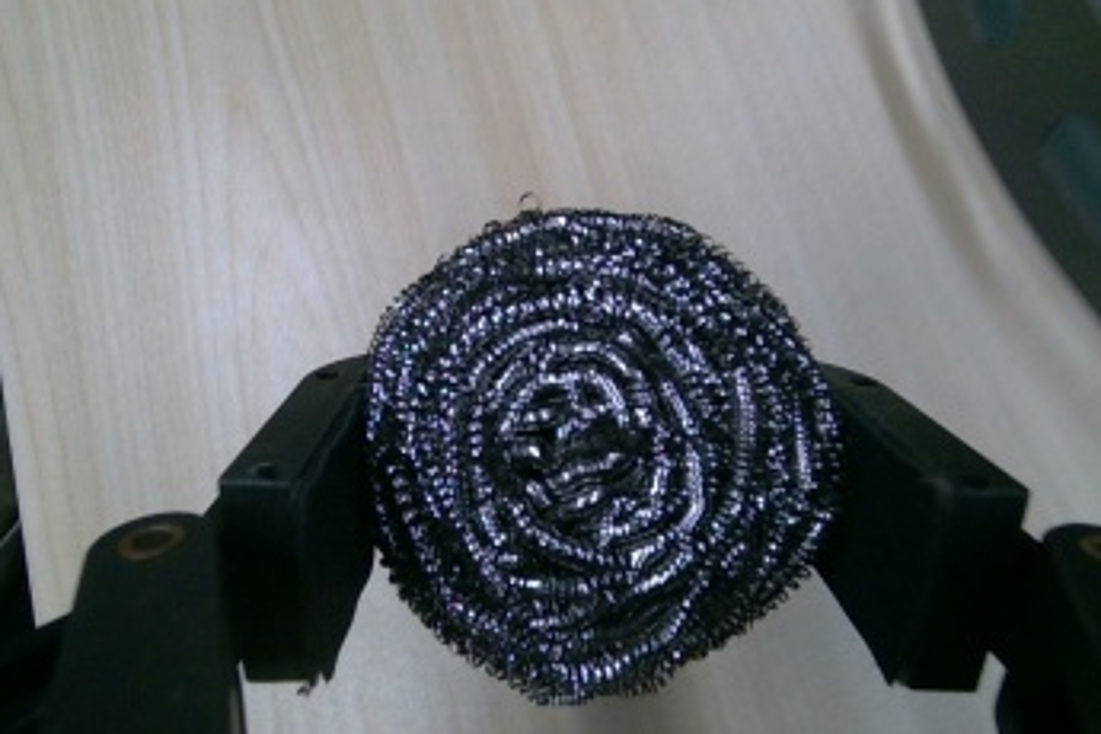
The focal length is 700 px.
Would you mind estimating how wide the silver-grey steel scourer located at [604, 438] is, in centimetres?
5.4 centimetres

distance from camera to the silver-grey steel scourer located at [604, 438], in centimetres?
It's 7.6 centimetres away.

